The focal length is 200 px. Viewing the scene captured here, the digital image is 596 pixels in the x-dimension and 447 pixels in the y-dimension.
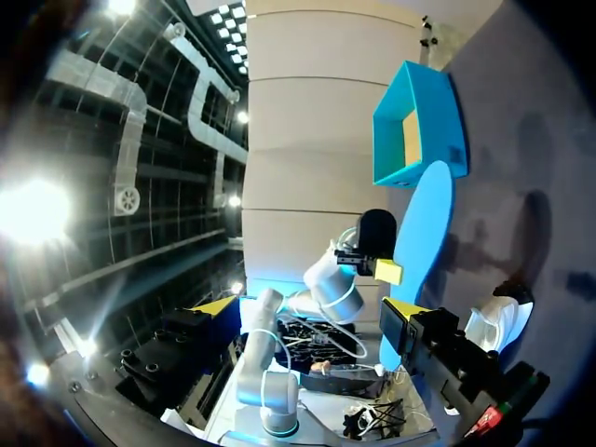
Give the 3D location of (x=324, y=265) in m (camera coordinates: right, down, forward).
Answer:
(0.032, 0.089, 0.468)

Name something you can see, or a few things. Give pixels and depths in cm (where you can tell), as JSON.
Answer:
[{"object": "insole", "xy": [424, 241], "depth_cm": 17.1}, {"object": "sneaker", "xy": [499, 320]}]

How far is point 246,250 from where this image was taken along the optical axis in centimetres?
206.8

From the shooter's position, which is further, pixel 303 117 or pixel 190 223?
pixel 190 223

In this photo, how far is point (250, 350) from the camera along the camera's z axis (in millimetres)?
500

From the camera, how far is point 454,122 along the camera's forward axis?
12.71 inches

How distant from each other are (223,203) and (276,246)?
4671 millimetres

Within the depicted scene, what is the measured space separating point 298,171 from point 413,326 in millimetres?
1939

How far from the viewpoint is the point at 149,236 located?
3369 millimetres

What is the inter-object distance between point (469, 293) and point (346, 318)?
30.8cm

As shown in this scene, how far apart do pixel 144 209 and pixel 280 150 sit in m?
3.58

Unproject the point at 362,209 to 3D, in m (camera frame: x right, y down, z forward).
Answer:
(0.517, -0.191, 1.918)

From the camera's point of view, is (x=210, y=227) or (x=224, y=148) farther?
(x=210, y=227)

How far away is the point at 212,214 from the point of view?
19.052 feet

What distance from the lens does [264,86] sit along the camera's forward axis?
1600 millimetres

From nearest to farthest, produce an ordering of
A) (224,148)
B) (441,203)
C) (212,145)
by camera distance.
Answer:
(441,203)
(212,145)
(224,148)

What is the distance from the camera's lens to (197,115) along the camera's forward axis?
3712 millimetres

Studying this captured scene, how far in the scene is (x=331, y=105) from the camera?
1.68 meters
